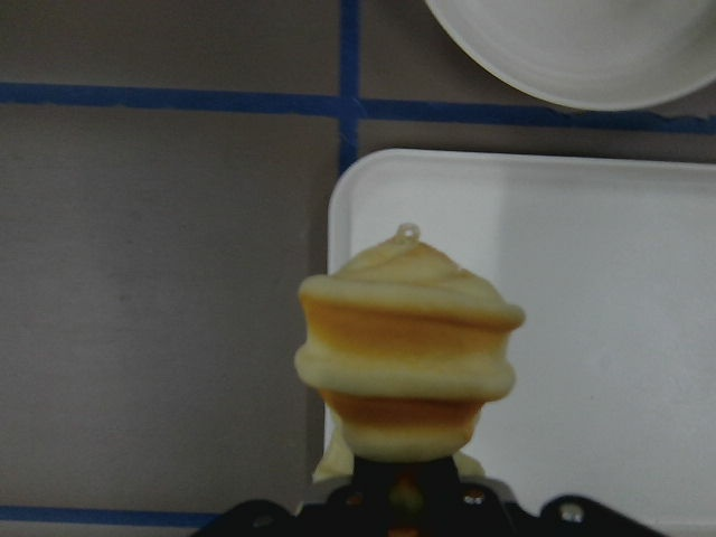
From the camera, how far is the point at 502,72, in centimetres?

It's roughly 23.9 cm from the lens.

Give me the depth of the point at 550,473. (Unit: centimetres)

30.2 cm, roughly.

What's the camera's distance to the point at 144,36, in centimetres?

Around 25.6 cm.

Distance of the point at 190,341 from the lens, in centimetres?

It's 28.7 cm away.

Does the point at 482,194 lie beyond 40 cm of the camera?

nope

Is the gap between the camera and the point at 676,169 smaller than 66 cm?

yep

